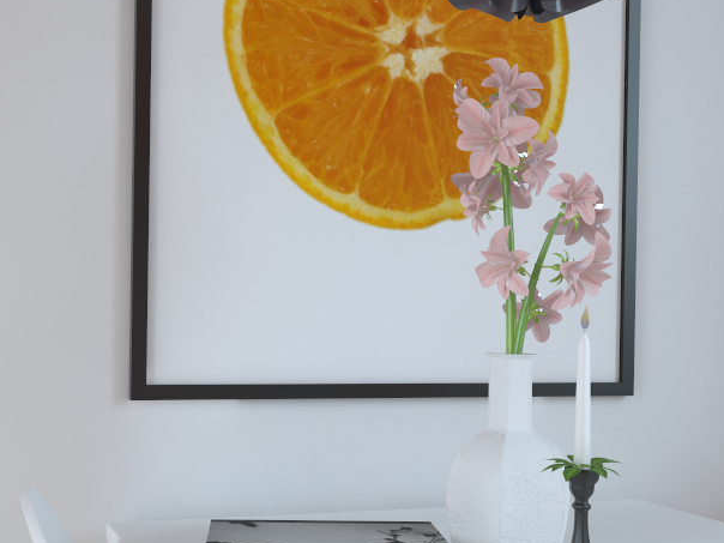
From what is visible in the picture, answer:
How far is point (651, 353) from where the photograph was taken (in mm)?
1746

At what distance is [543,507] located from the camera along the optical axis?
45.0 inches

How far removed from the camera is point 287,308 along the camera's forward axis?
151 centimetres

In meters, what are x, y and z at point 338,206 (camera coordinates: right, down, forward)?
(-0.03, -0.09, 1.54)

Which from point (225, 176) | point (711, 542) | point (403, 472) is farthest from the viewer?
point (403, 472)

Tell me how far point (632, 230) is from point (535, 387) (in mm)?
300

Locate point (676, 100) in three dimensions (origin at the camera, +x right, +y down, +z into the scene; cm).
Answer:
(51, -28, 178)

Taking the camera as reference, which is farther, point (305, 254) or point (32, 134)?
point (305, 254)

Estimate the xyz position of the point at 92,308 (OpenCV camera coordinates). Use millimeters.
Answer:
(-363, 50, 1413)

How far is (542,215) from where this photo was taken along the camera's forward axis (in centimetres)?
167

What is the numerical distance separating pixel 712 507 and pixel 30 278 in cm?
116

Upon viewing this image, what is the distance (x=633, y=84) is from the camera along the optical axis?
173 cm

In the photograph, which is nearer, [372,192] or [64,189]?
[64,189]

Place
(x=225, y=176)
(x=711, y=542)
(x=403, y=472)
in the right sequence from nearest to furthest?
(x=711, y=542)
(x=225, y=176)
(x=403, y=472)

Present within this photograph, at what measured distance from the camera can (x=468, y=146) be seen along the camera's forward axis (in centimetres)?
122

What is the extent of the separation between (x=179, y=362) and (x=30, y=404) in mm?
206

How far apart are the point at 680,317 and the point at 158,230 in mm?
869

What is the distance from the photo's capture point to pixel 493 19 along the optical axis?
165 centimetres

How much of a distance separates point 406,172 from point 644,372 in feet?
1.70

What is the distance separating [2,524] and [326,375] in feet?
1.61

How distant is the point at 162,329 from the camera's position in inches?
56.6

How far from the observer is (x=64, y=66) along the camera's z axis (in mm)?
1411

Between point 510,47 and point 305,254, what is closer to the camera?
point 305,254
